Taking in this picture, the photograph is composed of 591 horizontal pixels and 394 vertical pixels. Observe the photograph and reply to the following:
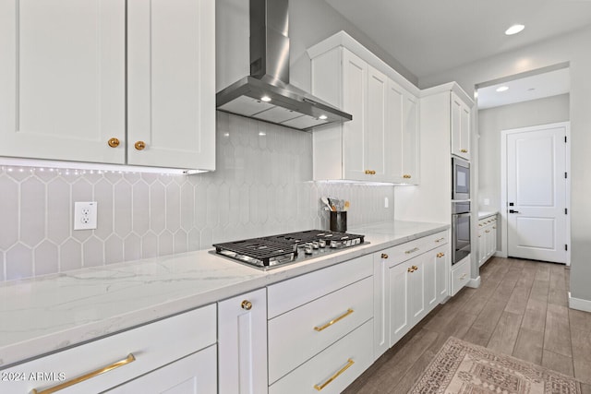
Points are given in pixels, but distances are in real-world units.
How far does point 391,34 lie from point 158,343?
11.0 ft

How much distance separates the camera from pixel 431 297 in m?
2.53

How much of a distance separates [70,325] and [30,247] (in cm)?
61

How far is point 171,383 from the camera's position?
85 cm

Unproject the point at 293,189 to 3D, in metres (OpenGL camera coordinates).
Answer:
(-0.02, 0.06, -2.11)

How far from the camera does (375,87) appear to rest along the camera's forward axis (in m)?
2.38

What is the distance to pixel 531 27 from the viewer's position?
280cm

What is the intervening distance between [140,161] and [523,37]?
155 inches

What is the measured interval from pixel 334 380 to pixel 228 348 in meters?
0.78

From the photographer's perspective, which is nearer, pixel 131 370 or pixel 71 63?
pixel 131 370

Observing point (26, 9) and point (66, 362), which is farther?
point (26, 9)

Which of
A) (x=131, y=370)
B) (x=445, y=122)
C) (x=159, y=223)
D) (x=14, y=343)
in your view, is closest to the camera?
(x=14, y=343)

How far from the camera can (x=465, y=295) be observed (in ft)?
10.8

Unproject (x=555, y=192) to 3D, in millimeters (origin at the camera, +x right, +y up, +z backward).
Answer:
(4415, 78, -4680)

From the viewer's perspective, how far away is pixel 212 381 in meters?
0.95

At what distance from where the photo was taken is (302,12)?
7.33 feet

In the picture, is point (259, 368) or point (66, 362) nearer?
point (66, 362)

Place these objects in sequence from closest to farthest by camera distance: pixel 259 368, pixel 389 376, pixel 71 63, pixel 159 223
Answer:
pixel 71 63 → pixel 259 368 → pixel 159 223 → pixel 389 376

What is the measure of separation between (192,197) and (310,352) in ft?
3.30

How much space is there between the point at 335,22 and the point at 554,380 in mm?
3206

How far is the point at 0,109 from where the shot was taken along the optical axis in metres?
0.81

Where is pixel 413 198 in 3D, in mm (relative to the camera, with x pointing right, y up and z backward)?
(1381, -22, -3232)

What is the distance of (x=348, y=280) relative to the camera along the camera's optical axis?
5.05 feet
